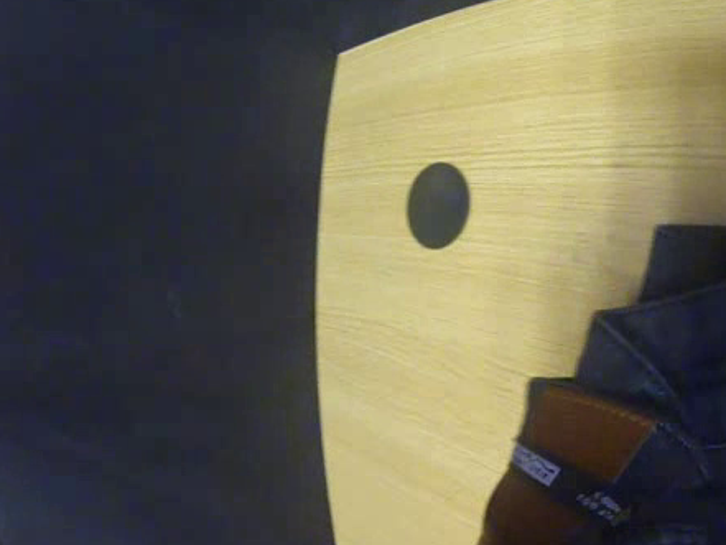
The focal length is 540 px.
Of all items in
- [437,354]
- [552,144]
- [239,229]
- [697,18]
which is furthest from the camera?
[239,229]

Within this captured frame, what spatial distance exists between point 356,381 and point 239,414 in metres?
0.093

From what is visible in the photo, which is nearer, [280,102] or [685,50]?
[685,50]

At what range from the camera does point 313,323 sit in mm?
422

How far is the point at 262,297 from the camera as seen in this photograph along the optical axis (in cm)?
39.0

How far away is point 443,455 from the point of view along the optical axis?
312 millimetres

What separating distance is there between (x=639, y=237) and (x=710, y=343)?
96 millimetres

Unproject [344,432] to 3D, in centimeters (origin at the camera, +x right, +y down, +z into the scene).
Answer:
(-1.9, 14.0, 40.0)

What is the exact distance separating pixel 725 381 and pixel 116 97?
360 mm

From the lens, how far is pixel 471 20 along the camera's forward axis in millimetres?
303

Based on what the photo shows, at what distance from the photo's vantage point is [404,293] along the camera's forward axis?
339 millimetres

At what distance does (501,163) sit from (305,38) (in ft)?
0.736

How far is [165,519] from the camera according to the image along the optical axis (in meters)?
0.323

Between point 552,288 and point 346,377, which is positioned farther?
point 346,377

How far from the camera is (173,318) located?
33.6cm

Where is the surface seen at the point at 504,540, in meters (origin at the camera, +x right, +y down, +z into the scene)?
(0.032, 0.077, 0.114)

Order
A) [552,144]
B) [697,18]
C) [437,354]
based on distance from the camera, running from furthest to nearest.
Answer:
[437,354] → [552,144] → [697,18]

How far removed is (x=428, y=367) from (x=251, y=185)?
0.641ft

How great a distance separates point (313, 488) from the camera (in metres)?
0.420

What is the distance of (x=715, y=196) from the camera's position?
18.4cm

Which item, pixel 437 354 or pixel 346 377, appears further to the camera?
pixel 346 377

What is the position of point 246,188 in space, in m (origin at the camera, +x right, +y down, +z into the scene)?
(-0.088, -0.069, 0.377)

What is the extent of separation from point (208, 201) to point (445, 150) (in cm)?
16.4
